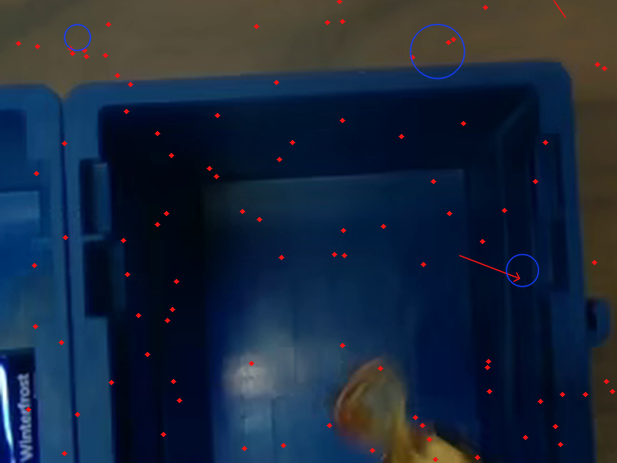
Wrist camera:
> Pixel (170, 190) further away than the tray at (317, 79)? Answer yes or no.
yes
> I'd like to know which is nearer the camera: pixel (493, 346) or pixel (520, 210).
pixel (520, 210)
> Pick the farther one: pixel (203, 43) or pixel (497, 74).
pixel (203, 43)
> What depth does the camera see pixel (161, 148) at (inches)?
6.9
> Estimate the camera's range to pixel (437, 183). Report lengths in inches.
8.6
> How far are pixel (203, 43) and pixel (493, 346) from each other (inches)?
5.0
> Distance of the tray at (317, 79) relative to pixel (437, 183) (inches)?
3.3
